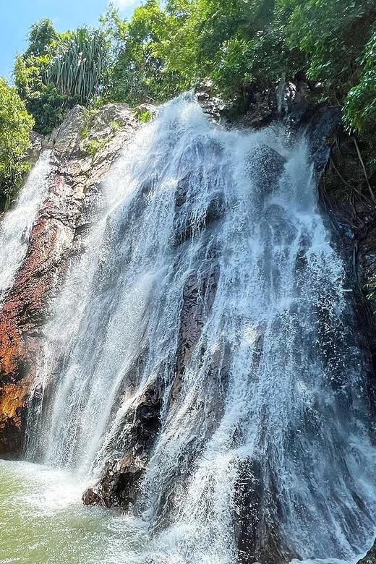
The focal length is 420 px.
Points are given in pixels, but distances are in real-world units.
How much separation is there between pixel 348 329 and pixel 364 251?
1870mm

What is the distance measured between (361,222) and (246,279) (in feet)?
8.91

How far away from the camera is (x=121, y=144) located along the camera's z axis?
1683 cm

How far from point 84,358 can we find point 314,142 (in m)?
8.01

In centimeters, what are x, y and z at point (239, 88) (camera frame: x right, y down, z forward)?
(164, -613, 1341)

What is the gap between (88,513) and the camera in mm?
6273

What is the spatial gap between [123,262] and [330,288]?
5.65 metres

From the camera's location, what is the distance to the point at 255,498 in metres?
5.45

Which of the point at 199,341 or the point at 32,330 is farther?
the point at 32,330

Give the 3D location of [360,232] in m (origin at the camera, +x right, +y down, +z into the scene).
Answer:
(3.49, -1.00, 8.56)

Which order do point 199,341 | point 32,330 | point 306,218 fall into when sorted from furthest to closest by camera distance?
point 32,330 > point 306,218 > point 199,341

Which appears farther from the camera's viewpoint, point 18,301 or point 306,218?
point 18,301

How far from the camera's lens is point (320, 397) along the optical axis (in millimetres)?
6488

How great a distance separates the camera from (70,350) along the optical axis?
1035cm

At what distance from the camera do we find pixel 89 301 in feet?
36.9

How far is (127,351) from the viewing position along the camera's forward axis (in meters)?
9.08

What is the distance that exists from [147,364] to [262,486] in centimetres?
337

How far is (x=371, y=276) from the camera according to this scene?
767 cm

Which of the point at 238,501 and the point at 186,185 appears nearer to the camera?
the point at 238,501

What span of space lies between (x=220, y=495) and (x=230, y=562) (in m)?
0.78

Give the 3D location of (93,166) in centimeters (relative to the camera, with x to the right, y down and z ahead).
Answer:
(-367, -449, 1645)

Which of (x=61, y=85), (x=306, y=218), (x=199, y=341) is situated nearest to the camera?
(x=199, y=341)

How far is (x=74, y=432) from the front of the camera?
8734mm
